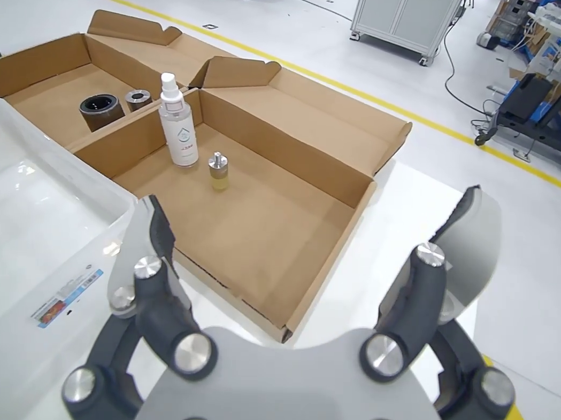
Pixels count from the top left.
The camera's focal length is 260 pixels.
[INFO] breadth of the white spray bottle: 0.04 m
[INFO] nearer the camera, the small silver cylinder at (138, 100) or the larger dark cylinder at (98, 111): The larger dark cylinder
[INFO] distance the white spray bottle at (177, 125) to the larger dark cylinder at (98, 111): 0.12 m
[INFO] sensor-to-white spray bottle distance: 0.34 m
